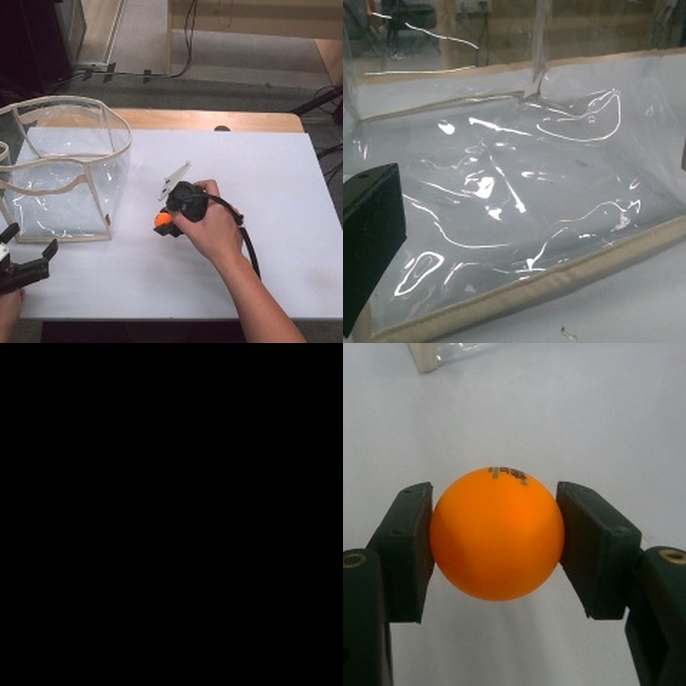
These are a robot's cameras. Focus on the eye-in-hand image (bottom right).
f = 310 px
### What's the depth to the spot at <497, 416>? Tell me briefly.
It's roughly 7 inches from the lens.

### How much distance separates the camera from the orange ball at pixel <496, 533>? Tell me briefly.
Looks like 3 inches.

### Please tell me the depth of the spot at <425, 548> as seen from the camera. Tell me briefly.
3 inches from the camera.

### From where the camera sits, does the spot at <633, 599> lie nearer than the spot at <677, 449>? Answer yes or no.
yes

### Based on this photo, what's the distance between the spot at <425, 548> and the spot at <598, 382>? Tell me briefly.
roughly 6 inches

